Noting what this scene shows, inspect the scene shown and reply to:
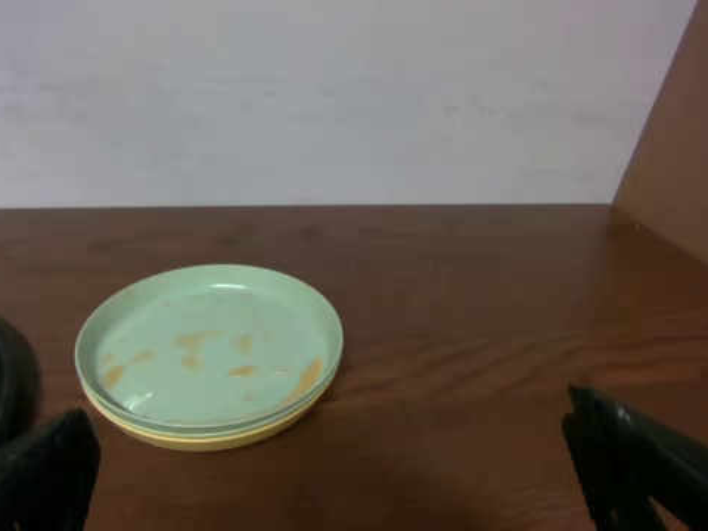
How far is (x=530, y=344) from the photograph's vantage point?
414mm

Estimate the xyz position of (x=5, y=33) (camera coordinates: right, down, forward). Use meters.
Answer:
(-0.353, -0.235, 0.453)

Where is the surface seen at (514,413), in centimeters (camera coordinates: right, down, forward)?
(11.1, 10.3, 34.2)

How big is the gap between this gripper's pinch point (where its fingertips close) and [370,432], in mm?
231

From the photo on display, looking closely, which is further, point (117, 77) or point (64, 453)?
point (117, 77)

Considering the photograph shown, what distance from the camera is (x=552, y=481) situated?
29.7 cm

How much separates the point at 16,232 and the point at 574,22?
2.231ft

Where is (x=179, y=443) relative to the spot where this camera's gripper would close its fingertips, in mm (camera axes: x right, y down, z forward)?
(-95, 69, 177)

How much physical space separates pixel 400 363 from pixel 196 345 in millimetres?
155

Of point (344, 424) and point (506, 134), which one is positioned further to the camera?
point (506, 134)

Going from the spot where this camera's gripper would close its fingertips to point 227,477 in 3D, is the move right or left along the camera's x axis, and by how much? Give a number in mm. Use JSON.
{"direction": "left", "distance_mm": 66}

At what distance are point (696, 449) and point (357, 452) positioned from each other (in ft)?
0.814

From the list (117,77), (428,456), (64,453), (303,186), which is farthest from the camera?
(303,186)

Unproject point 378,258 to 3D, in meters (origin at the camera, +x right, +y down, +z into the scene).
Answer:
(0.025, -0.007, 0.516)

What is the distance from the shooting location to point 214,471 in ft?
0.902

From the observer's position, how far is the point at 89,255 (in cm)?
46.2

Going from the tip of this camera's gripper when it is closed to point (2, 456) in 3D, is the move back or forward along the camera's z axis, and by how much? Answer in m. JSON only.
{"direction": "back", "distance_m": 0.026}

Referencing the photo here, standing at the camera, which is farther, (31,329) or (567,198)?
(567,198)

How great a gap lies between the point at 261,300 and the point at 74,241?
24.3 centimetres

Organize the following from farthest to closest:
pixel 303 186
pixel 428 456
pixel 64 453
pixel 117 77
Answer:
pixel 303 186, pixel 117 77, pixel 428 456, pixel 64 453

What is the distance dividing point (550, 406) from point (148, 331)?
0.301 meters

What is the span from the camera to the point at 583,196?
2.343 ft

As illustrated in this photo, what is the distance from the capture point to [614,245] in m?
0.605

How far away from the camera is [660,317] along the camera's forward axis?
0.471 m

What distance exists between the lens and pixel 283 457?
0.947 ft

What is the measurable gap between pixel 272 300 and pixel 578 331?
0.273 meters

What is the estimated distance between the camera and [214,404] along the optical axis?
30.2 cm
